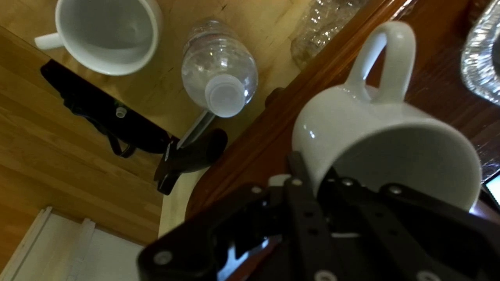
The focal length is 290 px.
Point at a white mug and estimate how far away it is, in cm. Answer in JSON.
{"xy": [108, 28], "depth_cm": 32.2}
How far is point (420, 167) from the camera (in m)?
0.17
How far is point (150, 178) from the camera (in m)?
1.44
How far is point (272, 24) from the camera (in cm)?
36.5
